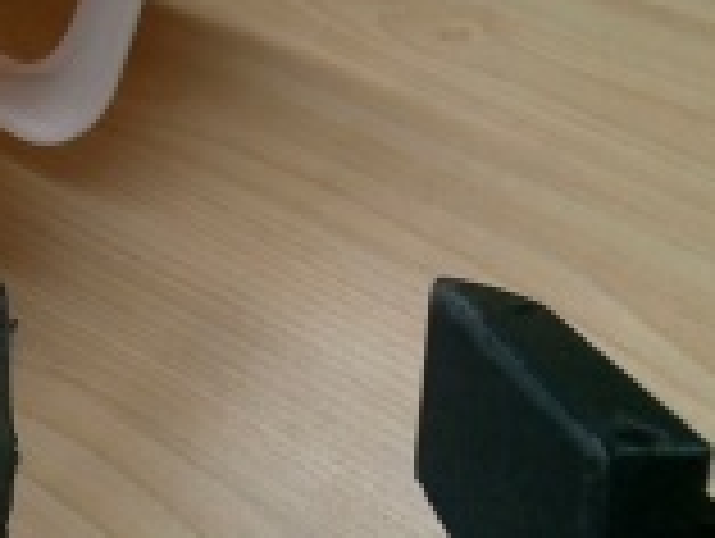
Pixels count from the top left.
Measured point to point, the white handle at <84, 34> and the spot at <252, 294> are 7.7 centimeters apart.
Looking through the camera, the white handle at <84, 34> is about 22.0 centimeters away.
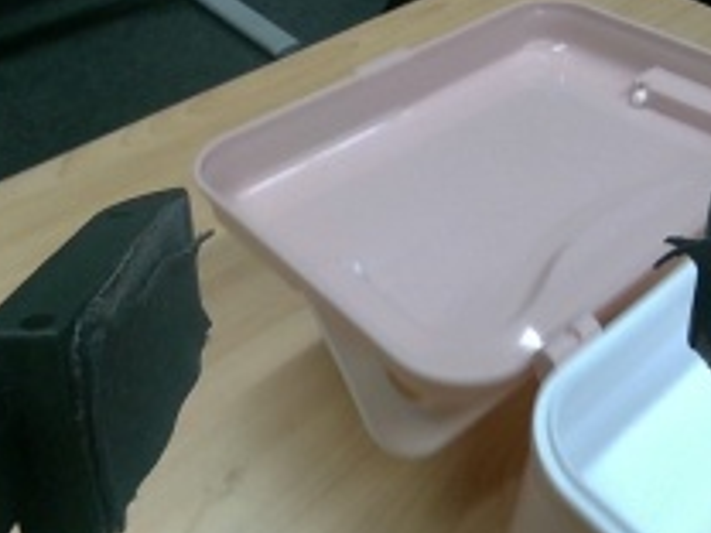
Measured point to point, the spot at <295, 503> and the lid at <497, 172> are 15.8 centimeters apart.
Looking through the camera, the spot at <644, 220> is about 26.6 centimeters away.
